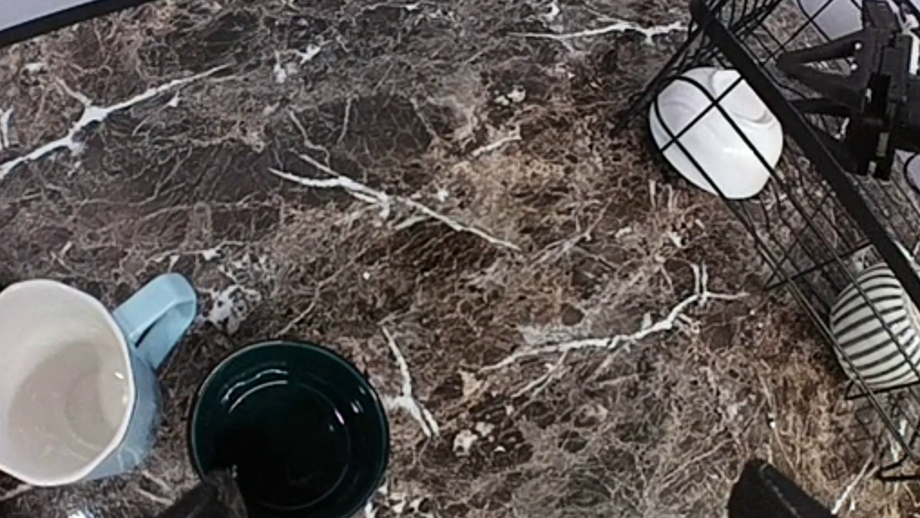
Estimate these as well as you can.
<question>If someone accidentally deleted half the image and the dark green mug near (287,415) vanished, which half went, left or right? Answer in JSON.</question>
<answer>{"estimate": "left"}</answer>
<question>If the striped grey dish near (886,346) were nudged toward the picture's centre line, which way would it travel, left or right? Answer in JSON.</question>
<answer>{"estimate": "left"}</answer>
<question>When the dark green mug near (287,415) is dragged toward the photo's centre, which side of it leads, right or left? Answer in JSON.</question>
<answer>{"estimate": "right"}</answer>
